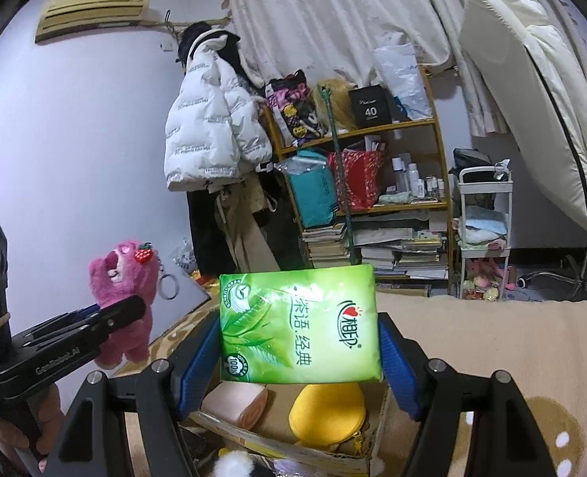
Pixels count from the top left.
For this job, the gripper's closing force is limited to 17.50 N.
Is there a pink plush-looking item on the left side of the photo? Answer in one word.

Yes

Which one is deeper in the image, the spot at pixel x=348, y=435 or the pale roll-shaped cushion at x=236, y=402?

The pale roll-shaped cushion at x=236, y=402.

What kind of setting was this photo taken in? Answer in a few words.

A cluttered room indoors

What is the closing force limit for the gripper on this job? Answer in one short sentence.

The closing force limit is 17.50 N.

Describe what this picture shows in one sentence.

A black gripper is at a green pack with white Chinese lettering, above an open box holding a yellow rounded item, with a hanging white puffer jacket and crowded shelves behind.

Could you check which is nearer to the camera, the box at x=376, y=438 or the strawberry charm at x=143, y=252?

The box.

Relative to the camera, is the point at x=328, y=414 nearer than the green tissue pack at x=300, y=326?

No.

